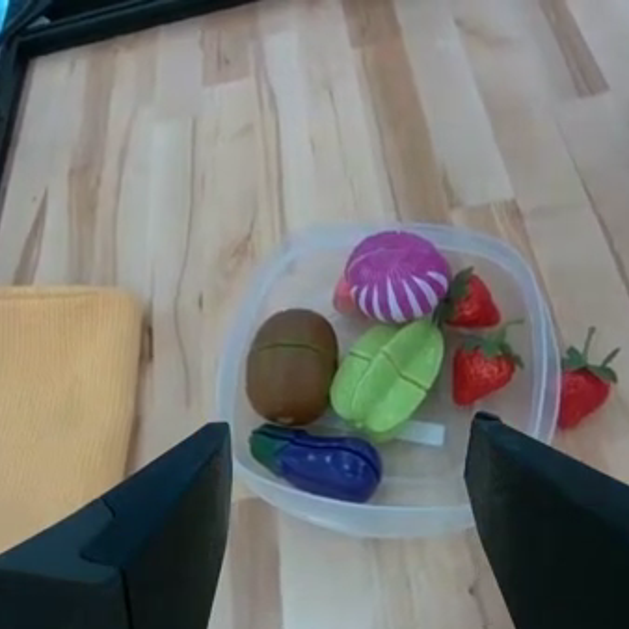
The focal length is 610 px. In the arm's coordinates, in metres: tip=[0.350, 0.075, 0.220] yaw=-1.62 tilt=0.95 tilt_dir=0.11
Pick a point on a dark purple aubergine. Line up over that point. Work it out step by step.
Dark purple aubergine: pixel (321, 462)
Going straight down, the gripper lands at: (411, 627)
Offset right in the picture ≈ -0.036 m
Offset up in the picture ≈ 0.072 m
Picture right, in the arm's axes = (cos(yaw), sin(yaw)) = (cos(-1.62), sin(-1.62)) = (-0.049, -0.999)
Picture up, in the arm's axes = (-sin(yaw), cos(yaw)) = (0.999, -0.049)
Move = offset right × picture right + offset up × picture up = -0.036 × (-0.049, -0.999) + 0.072 × (0.999, -0.049) = (0.074, 0.032) m
New position = tip + move = (0.350, 0.075) + (0.074, 0.032) = (0.424, 0.107) m
Length of the move = √(0.074² + 0.032²) = 0.081 m
Lined up to begin with (within 0.02 m)? 0.081 ≥ 0.02, so no
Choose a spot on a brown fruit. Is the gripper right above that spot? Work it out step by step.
Brown fruit: pixel (293, 363)
Going straight down, the gripper lands at: (411, 627)
Offset right in the picture ≈ -0.045 m
Offset up in the picture ≈ 0.120 m
Picture right, in the arm's axes = (cos(yaw), sin(yaw)) = (cos(-1.62), sin(-1.62)) = (-0.049, -0.999)
Picture up, in the arm's axes = (-sin(yaw), cos(yaw)) = (0.999, -0.049)
Move = offset right × picture right + offset up × picture up = -0.045 × (-0.049, -0.999) + 0.120 × (0.999, -0.049) = (0.122, 0.039) m
New position = tip + move = (0.350, 0.075) + (0.122, 0.039) = (0.472, 0.114) m
Length of the move = √(0.122² + 0.039²) = 0.128 m
Lined up (within 0.02 m)? 0.128 ≥ 0.02, so no
